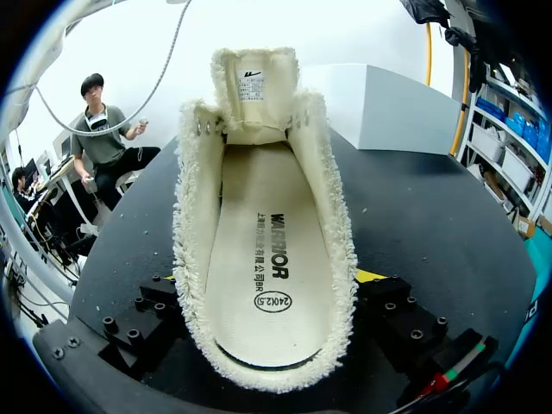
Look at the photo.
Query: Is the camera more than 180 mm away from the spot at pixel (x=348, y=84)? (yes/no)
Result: yes
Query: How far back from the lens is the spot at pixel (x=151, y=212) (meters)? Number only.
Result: 0.169
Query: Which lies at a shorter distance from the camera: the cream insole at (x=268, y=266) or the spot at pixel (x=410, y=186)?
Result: cream insole at (x=268, y=266)
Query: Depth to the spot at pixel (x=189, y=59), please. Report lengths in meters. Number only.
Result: 0.920
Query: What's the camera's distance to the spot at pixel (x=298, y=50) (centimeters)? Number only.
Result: 98.3
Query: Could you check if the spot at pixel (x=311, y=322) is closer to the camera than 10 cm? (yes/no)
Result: yes
